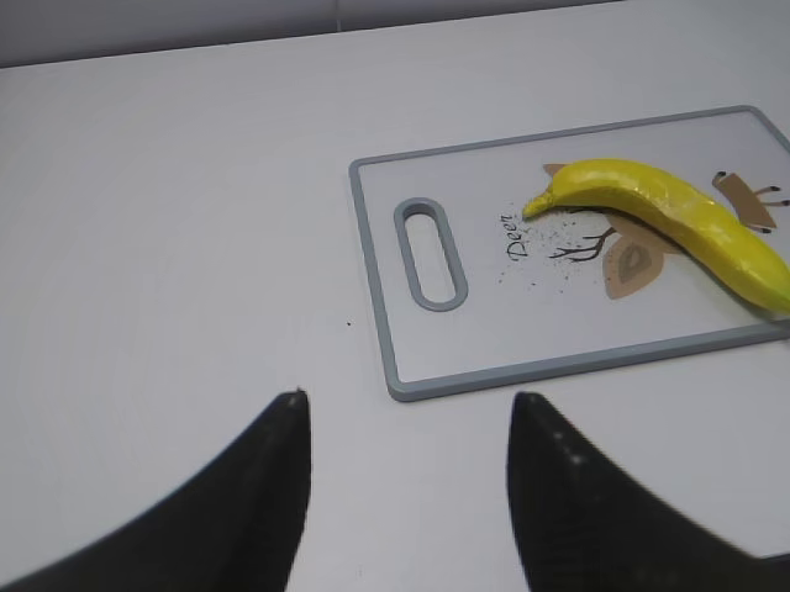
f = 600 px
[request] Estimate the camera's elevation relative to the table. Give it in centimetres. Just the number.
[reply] 34.1
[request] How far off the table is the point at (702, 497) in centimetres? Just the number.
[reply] 0.0
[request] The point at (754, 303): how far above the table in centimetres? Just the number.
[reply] 1.8
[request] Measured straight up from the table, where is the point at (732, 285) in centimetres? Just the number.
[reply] 2.0
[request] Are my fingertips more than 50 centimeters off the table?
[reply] no
